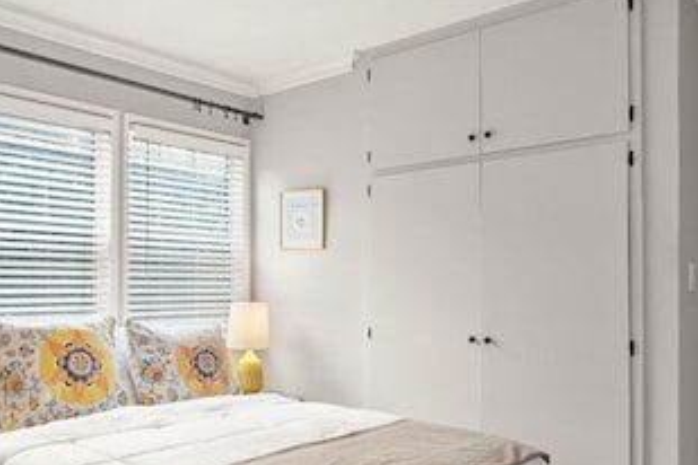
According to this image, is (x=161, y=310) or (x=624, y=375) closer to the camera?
(x=624, y=375)

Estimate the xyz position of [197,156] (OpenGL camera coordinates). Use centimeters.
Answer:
(-97, 47, -441)

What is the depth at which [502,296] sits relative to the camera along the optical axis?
357 cm

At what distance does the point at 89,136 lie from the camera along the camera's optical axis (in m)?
3.75

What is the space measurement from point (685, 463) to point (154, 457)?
231 centimetres

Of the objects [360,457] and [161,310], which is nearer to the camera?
[360,457]

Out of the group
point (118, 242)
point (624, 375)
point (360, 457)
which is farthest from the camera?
point (118, 242)

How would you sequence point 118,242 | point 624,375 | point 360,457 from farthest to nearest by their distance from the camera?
point 118,242, point 624,375, point 360,457

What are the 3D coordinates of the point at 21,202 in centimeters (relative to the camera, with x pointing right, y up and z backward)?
(-166, 16, -340)

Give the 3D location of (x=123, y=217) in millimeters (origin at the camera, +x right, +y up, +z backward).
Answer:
(-1289, 82, -3887)

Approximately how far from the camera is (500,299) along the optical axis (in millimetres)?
3576

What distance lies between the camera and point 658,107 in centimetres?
328

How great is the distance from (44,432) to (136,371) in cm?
80

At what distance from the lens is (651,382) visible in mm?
3215

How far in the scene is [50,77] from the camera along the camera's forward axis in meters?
3.56

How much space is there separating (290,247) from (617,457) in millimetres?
2222

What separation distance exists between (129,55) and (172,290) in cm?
138

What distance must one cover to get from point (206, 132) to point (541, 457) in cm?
283

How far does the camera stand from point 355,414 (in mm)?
2946

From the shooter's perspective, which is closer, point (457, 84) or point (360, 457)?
point (360, 457)

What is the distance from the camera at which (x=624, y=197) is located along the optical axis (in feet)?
10.8

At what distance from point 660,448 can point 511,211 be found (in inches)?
48.4

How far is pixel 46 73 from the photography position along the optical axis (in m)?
3.54
